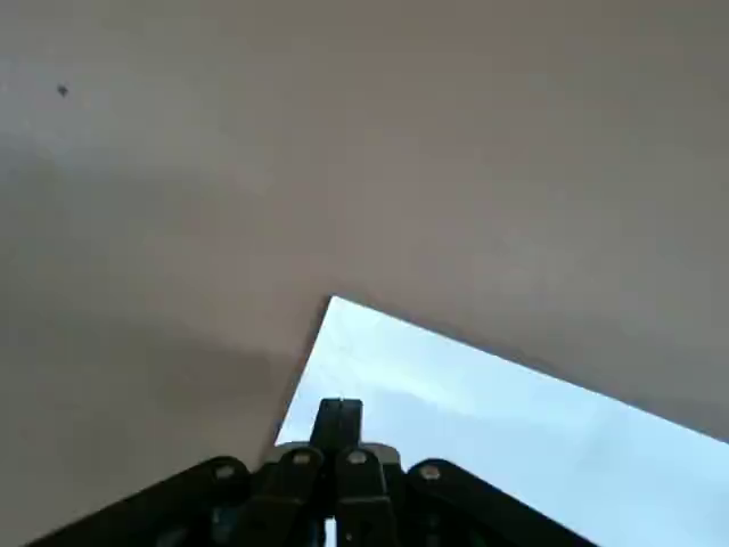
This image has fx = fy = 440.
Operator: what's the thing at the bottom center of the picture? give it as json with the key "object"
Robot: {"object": "robot gripper"}
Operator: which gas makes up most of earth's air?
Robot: nitrogen
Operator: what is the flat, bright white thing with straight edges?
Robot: it looks like a sheet of paper or a thin white board.
Operator: distance camera the paper at (489, 422)
No need to be exact.
Robot: ~200 millimeters.
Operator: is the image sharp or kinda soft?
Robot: kinda soft and a bit blurry
Operator: What's the distance to point (265, 310) from the camera position? No need to be exact.
Robot: ~188 millimeters.
